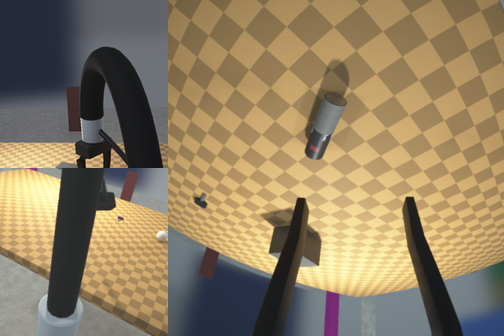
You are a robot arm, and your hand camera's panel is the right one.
Of the battery at pixel (x=325, y=125) and the block at pixel (x=309, y=249), is the latter farther from the camera?
A: No B: Yes
Answer: B
Check whether the distance from the camera to the spot at pixel (x=168, y=49) is below 66 millimetres.
A: No B: Yes
Answer: A
Hey, which is nearer the camera, the spot at pixel (x=500, y=83) or the key at pixel (x=201, y=202)?
A: the spot at pixel (x=500, y=83) B: the key at pixel (x=201, y=202)
Answer: A
I need the actual distance from the block at pixel (x=309, y=249) to the key at pixel (x=201, y=202), not the on-screen one.
A: 133 millimetres B: 224 millimetres
Answer: B
distance camera the spot at pixel (x=269, y=186)
A: 1009 millimetres B: 1847 millimetres C: 551 millimetres D: 301 millimetres
Answer: D
What's the distance between the battery at pixel (x=325, y=125) and the spot at pixel (x=345, y=179)?
A: 69 millimetres B: 47 millimetres C: 102 millimetres
Answer: C
